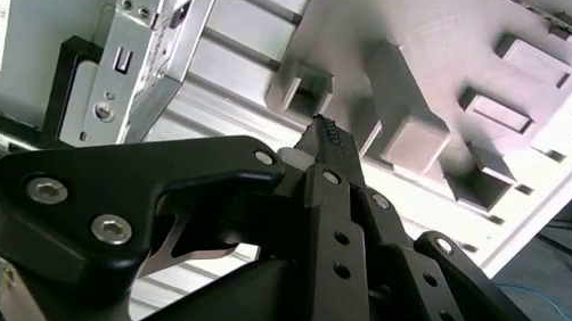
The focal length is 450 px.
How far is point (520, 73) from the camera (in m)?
0.34
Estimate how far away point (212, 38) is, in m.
0.35
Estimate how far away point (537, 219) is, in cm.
42.6
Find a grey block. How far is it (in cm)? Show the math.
Location: (521, 55)
Endpoints: (499, 43), (570, 80)
Size in the image = sqrt((570 - 499)^2 + (80 - 43)^2) = 80 px
Real size: about 6.2 cm
Depth = focal length * real size / size in the image = 450 * 6.2 / 80 = 34.9 cm
